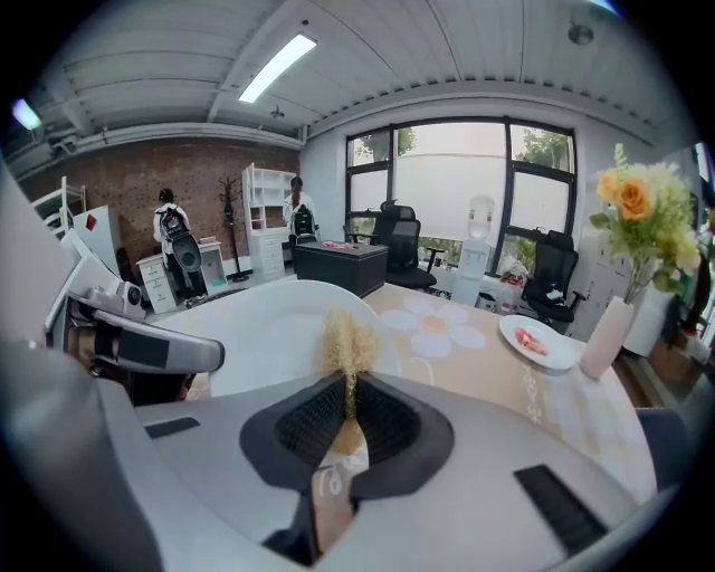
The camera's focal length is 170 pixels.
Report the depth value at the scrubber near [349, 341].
0.10 m
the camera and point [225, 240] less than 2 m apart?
no
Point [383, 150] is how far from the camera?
2.29 m
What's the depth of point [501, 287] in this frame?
1.57 m
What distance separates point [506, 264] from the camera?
1.72 m
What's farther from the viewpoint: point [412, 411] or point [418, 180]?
point [418, 180]
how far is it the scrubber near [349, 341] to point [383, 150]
3.24 m
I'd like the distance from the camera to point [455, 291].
1.78 m
